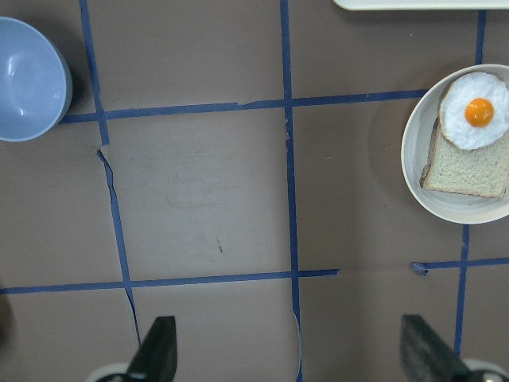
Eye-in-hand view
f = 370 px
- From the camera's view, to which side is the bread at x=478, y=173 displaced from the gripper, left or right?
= right
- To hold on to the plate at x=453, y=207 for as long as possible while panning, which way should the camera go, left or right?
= right
